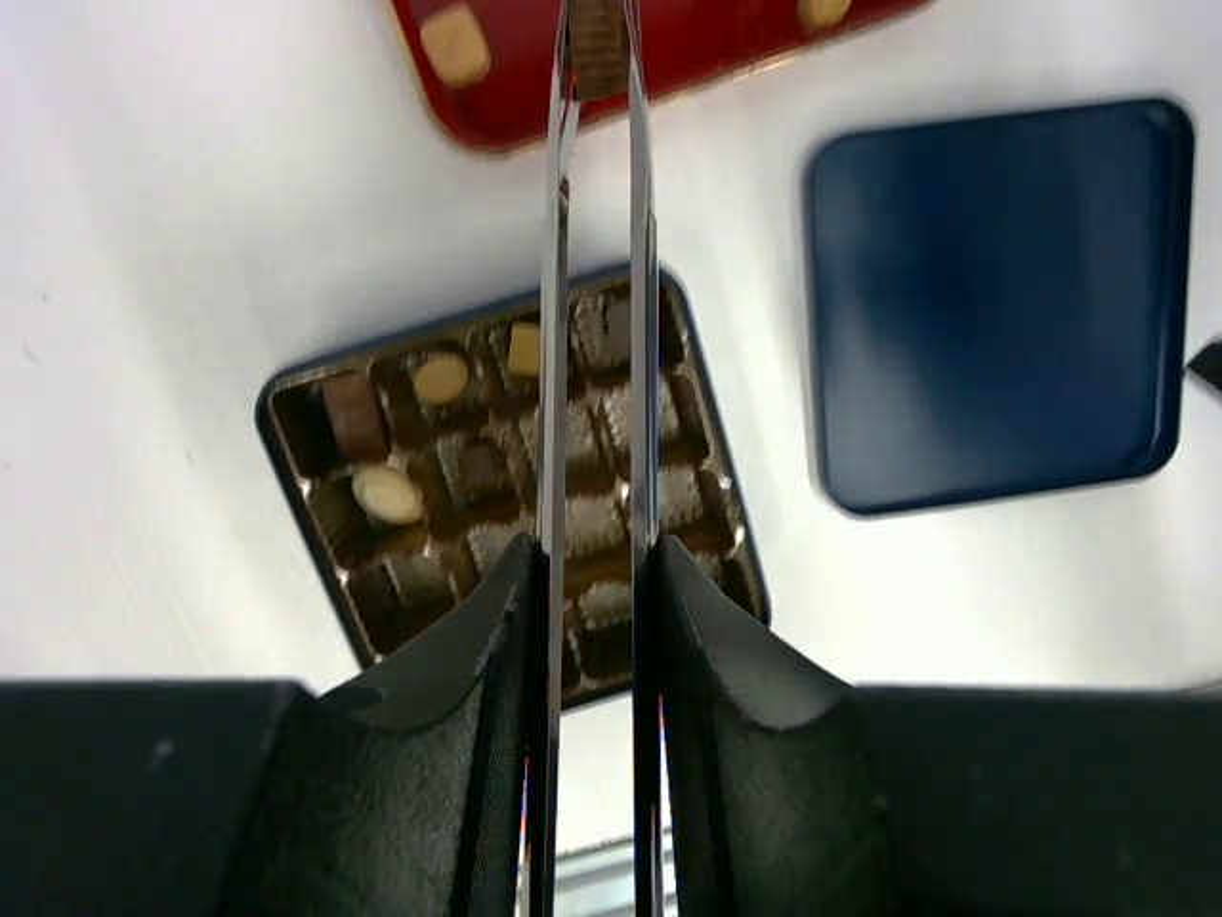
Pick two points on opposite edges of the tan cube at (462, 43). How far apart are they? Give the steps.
Actual span ≈ 2.4 cm
Opposite edges: (428, 57), (482, 36)
Apparent span = √((482 − 428)² + (57 − 36)²) = 58 px
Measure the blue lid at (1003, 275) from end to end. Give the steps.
Actual span ≈ 18.6 cm
Opposite edges: (986, 119), (1028, 491)
Apparent span = √((1028 − 986)² + (491 − 119)²) = 374 px
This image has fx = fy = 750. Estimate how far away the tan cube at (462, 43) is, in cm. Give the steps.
Depth = focal length × actual span ÷ apparent span = 750 × 2.4 ÷ 58 = 31.0 cm
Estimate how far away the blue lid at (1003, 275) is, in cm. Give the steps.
Depth = focal length × actual span ÷ apparent span = 750 × 18.6 ÷ 374 = 37.3 cm
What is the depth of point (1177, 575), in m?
0.41
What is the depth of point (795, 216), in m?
0.35
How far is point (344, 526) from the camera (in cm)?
33.4
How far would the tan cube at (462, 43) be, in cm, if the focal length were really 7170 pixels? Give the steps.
Depth = focal length × actual span ÷ apparent span = 7170 × 2.4 ÷ 58 = 296.7 cm
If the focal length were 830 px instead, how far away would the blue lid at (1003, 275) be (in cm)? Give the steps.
Depth = focal length × actual span ÷ apparent span = 830 × 18.6 ÷ 374 = 41.3 cm
